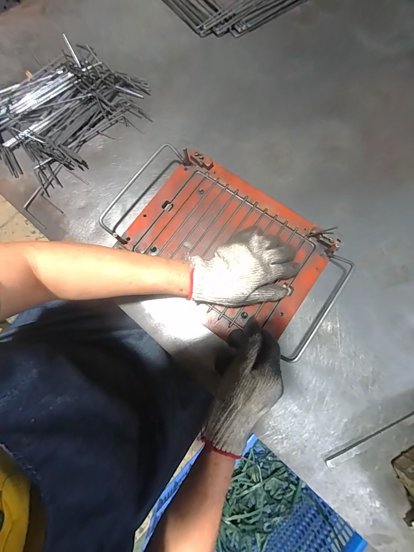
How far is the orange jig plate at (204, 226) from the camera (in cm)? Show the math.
Edges: (147, 204), (301, 303)
Physical size ≈ 30.1 cm
Size in pixels = √((301 − 147)² + (303 − 204)²) = 183 px
Focal length ≈ 240 px
Distance from the camera = focal length × physical size / size in pixels = 240 × 30.1 / 183 = 39.5 cm
